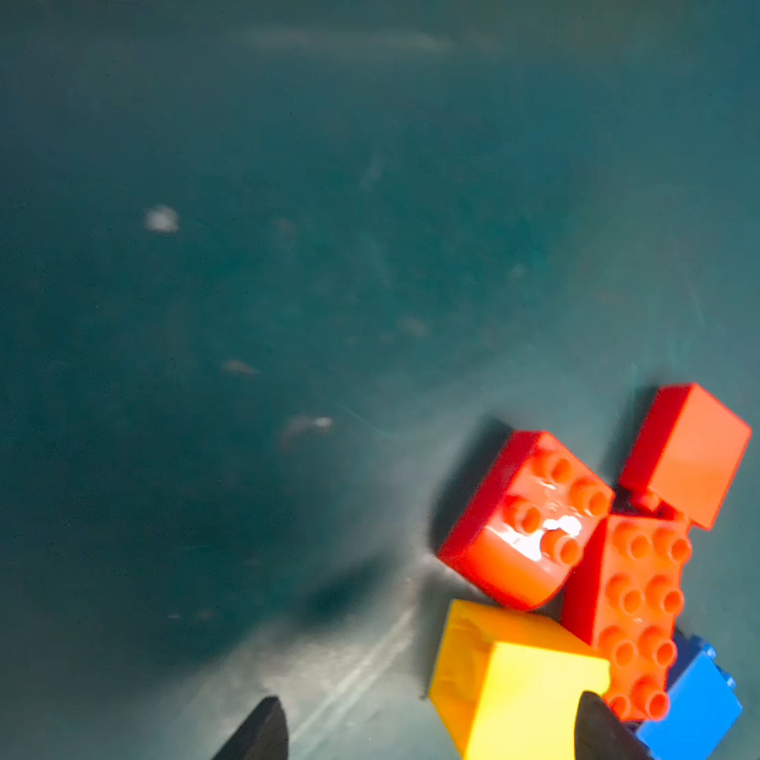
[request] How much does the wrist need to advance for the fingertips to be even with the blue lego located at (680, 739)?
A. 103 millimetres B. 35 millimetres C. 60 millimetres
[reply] B.
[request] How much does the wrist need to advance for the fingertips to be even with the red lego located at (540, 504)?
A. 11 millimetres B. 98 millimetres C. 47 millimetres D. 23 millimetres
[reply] C.
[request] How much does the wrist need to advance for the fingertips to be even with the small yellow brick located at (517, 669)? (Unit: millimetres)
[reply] 18 millimetres
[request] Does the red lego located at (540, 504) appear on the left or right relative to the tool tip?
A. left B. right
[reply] B.
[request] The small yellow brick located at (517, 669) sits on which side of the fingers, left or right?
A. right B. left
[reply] A.
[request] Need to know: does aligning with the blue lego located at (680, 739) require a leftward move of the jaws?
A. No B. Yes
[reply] A.
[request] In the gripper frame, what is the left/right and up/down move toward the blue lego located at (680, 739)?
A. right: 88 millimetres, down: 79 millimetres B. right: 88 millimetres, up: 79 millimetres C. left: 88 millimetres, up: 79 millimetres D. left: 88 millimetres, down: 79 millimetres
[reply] A.
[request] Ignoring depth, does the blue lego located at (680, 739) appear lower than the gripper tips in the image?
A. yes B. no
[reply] A.
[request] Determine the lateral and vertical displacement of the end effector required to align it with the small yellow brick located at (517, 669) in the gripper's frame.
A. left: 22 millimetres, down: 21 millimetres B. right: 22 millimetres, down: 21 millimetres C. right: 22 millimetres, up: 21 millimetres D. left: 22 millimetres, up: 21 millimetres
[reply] B.
